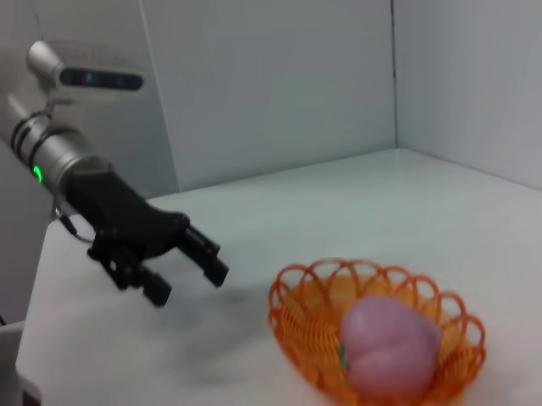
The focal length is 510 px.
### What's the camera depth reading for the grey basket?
Not in this picture

### What distance is the spot at (439, 152) from the camera at?
About 79.6 centimeters

### At what distance from the camera does the basket at (296, 326) appear?
About 36.4 centimeters

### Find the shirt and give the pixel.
Not in view

### Now find how far the peach at (389, 346) is from the spot at (177, 335).
About 19.7 centimeters

### Depth estimate for the spot at (343, 304), please.
About 39.4 centimeters

